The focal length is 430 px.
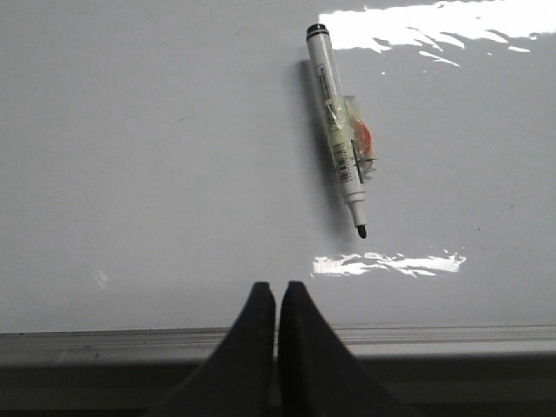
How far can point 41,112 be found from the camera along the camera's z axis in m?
0.29

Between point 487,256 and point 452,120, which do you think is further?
point 452,120

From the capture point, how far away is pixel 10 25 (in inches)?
12.18

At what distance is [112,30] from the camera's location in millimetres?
308

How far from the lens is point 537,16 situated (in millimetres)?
308

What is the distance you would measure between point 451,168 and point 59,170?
0.845 ft

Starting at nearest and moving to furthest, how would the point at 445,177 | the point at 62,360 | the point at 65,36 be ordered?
1. the point at 62,360
2. the point at 445,177
3. the point at 65,36

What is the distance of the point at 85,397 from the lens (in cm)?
24.9

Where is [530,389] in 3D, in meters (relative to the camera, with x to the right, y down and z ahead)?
(0.151, 0.119, 0.259)

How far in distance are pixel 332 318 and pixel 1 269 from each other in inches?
8.13

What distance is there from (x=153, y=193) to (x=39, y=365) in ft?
0.39

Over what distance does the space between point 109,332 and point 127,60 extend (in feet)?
0.60

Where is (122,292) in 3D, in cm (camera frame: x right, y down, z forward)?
(-9.6, 6.2, 26.5)

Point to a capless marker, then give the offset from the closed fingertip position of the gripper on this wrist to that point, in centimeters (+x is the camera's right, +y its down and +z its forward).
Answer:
(337, 139), offset (3.7, -6.5, 15.0)

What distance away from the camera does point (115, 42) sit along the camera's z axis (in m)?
0.31

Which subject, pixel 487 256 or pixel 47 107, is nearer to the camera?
pixel 487 256

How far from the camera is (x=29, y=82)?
0.30 metres

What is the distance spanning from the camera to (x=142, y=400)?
246 millimetres
